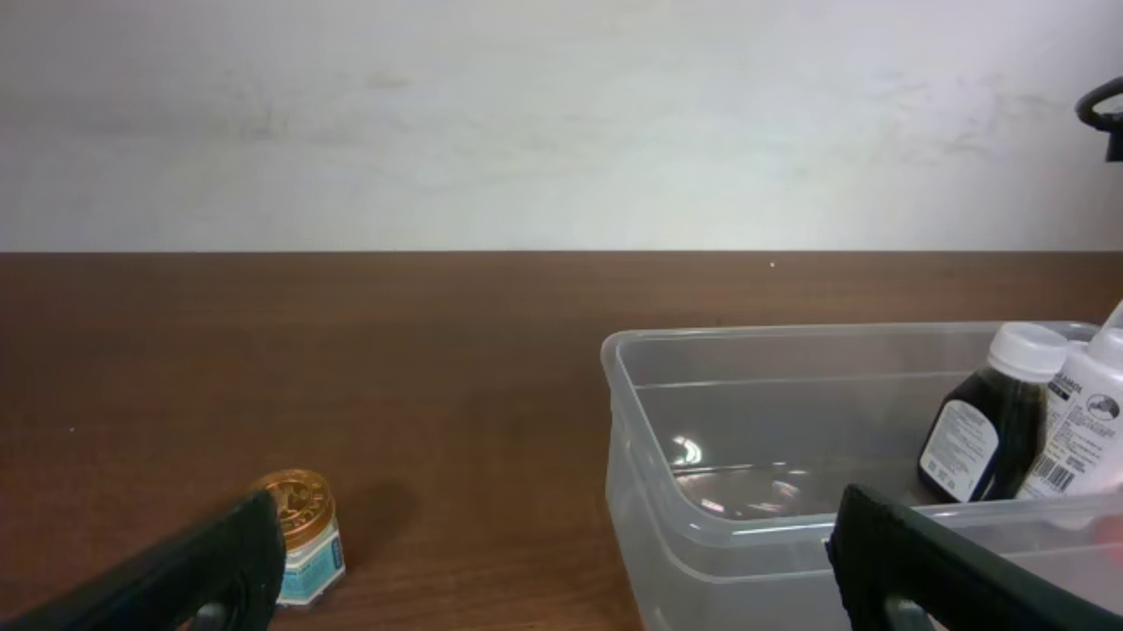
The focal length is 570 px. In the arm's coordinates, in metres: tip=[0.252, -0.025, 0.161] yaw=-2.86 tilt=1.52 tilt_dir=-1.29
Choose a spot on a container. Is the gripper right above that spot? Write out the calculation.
Container: at (300, 524)
Spot straight below the gripper: below the picture
Offset right in the picture ≈ -0.101 m
Offset up in the picture ≈ 0.099 m
Picture right, in the arm's axes = (cos(yaw), sin(yaw)) = (cos(-2.86), sin(-2.86)) = (-0.961, -0.278)
Picture up, in the arm's axes = (-sin(yaw), cos(yaw)) = (0.278, -0.961)
Move = offset right × picture right + offset up × picture up = -0.101 × (-0.961, -0.278) + 0.099 × (0.278, -0.961) = (0.125, -0.067) m
Target = tip + move = (0.252, -0.025) + (0.125, -0.067) = (0.377, -0.092) m
Distance to move = √(0.125² + (-0.067)²) = 0.142 m
Lined up (within 0.02 m)? 0.142 ≥ 0.02, so no
